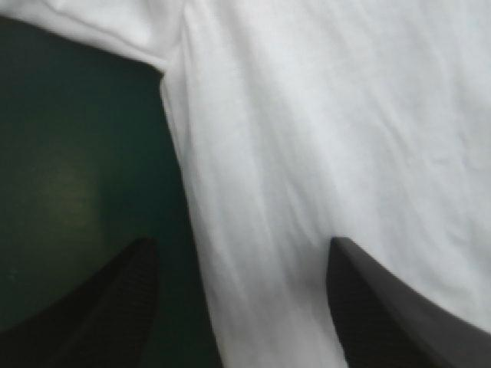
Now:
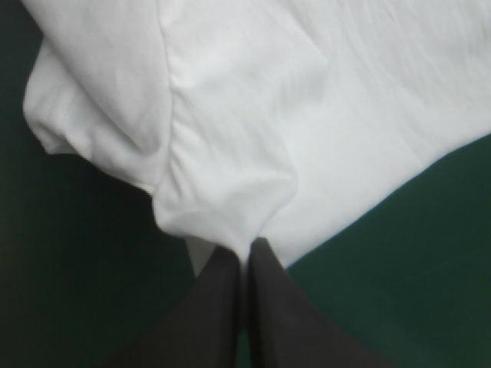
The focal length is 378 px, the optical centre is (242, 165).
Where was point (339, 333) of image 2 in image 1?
on the gripper
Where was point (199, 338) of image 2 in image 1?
on the gripper
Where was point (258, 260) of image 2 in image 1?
on the gripper
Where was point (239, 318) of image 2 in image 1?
on the gripper
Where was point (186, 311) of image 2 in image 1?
on the gripper
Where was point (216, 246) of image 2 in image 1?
on the gripper
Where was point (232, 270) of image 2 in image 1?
on the gripper
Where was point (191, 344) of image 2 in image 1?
on the gripper
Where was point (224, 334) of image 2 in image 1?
on the gripper
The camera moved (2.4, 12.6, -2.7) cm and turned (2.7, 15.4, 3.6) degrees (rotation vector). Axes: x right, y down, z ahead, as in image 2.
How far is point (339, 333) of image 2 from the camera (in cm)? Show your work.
Match in image 1: it moves with the camera, so can't triangulate
Depth ~ 6.9 cm
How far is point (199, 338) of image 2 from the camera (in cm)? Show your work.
Match in image 1: it moves with the camera, so can't triangulate
Depth ~ 6.7 cm
